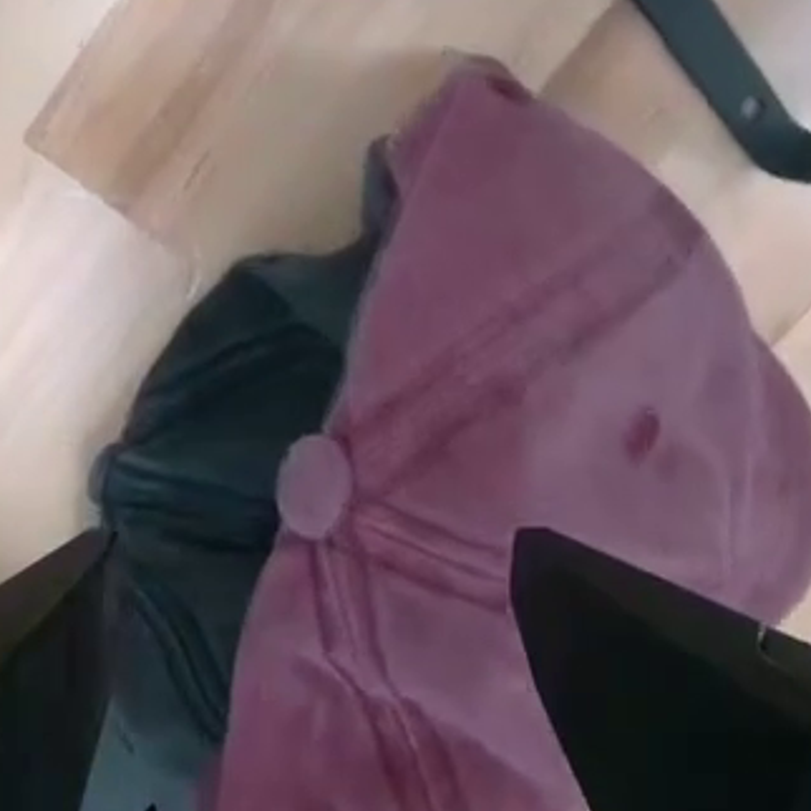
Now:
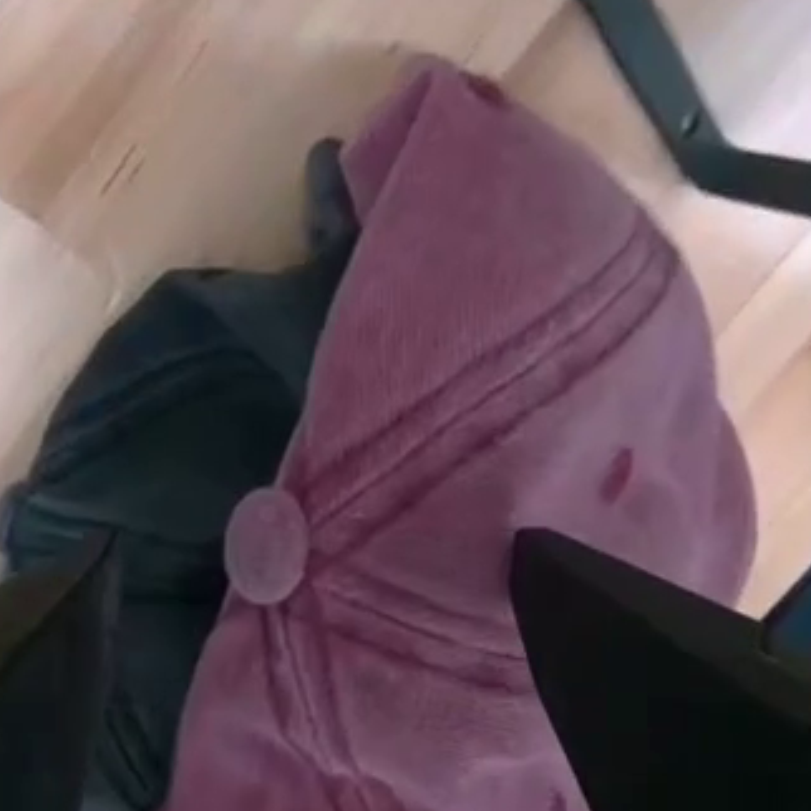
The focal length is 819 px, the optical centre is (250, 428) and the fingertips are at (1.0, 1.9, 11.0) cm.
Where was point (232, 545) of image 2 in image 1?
[284, 487]
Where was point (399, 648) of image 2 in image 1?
[431, 577]
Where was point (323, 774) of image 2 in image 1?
[364, 695]
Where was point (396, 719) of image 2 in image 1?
[429, 643]
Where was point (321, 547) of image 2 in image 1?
[362, 488]
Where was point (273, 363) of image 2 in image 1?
[332, 336]
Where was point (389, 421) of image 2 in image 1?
[417, 377]
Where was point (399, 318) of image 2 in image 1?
[425, 288]
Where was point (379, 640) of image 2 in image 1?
[413, 570]
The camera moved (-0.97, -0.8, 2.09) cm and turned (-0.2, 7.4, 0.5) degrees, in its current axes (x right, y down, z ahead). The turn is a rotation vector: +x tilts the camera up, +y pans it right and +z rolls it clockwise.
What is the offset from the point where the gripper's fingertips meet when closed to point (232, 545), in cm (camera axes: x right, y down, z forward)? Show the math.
Same point in image 1: (284, 487)
Lens distortion: small
With the camera's turn undone = (284, 487) rotated by (0.2, -7.4, -0.5) degrees = (179, 484)
Shift in y = 484 - 545 = -61 px
Pixels from centre = 484 - 428 = 56 px
Depth = (focal length · move down - pixels from centre · move ahead) / shift = (819 · (-0.8) - 56 · 2.09) / (-61) = (-655.2 - 117.04) / (-61) = -772.24 / (-61) = 12.7 cm
Right of the camera = (x - centre x) · depth / focal length = (232 - 250) · 12.7 / 819 = -0.3 cm
Down from the camera = (y - centre y) · depth / focal length = (545 - 428) · 12.7 / 819 = 1.8 cm
From the fingertips = (right, down, depth) - fingertips = (-0.3, 1.8, 12.7) - (1.0, 1.9, 11.0) = (-1.3, -0.1, 1.7) cm
Would closing now pinch that exact spot? no
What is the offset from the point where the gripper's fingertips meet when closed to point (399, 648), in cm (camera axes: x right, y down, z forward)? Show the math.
Same point in image 1: (431, 577)
Lens distortion: small
With the camera's turn undone = (431, 577) rotated by (0.2, -7.4, -0.5) degrees = (324, 570)
Shift in y = 570 - 648 = -78 px
Pixels from centre = 570 - 428 = 142 px
Depth = (focal length · move down - pixels from centre · move ahead) / shift = (819 · (-0.8) - 142 · 2.09) / (-78) = (-655.2 - 296.78) / (-78) = -951.98 / (-78) = 12.2 cm
Right of the camera = (x - centre x) · depth / focal length = (399 - 250) · 12.2 / 819 = 2.2 cm
Down from the camera = (y - centre y) · depth / focal length = (648 - 428) · 12.2 / 819 = 3.3 cm
From the fingertips = (right, down, depth) - fingertips = (2.2, 3.3, 12.2) - (1.0, 1.9, 11.0) = (1.2, 1.4, 1.2) cm
Would closing now pinch that exact spot? maybe
